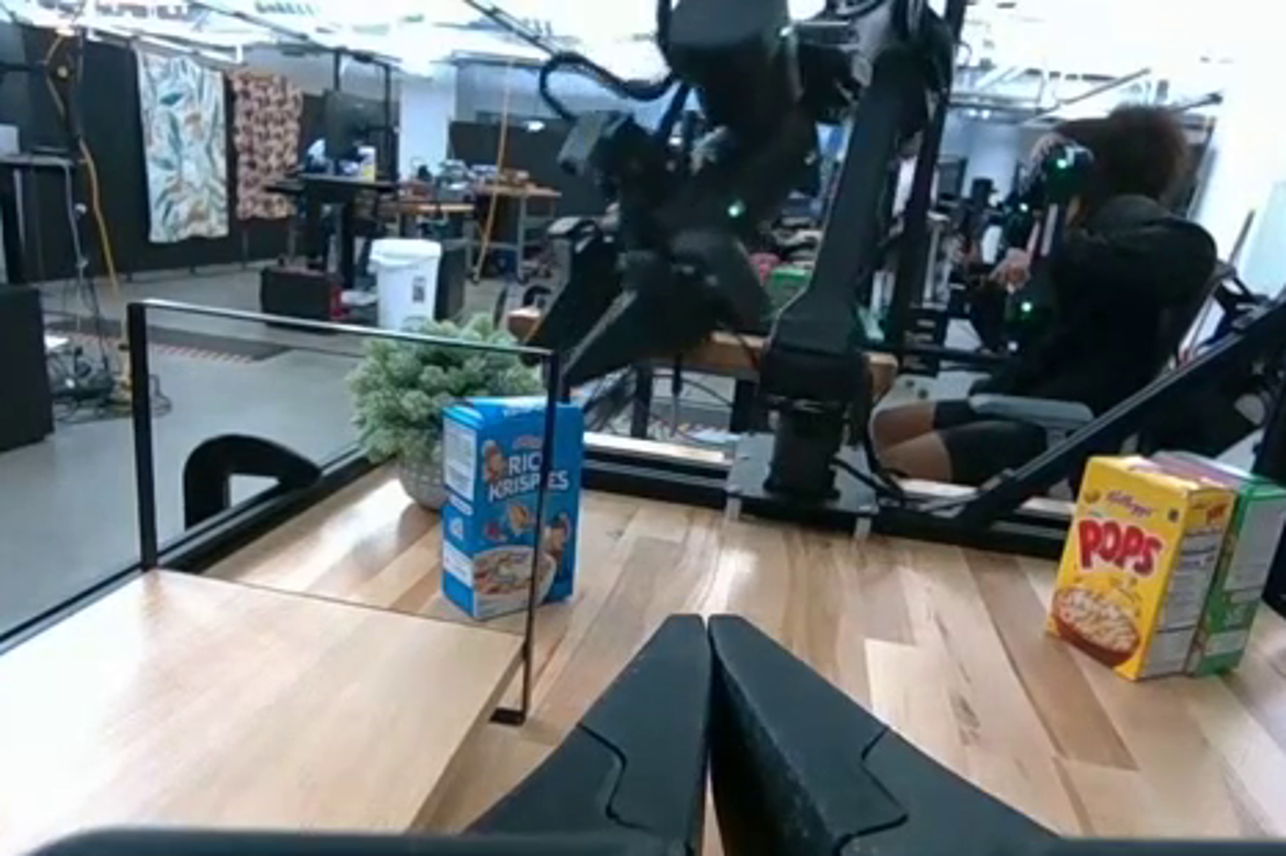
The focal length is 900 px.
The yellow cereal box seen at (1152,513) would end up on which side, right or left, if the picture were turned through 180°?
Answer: Left
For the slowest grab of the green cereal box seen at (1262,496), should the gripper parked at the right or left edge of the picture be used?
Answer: Left
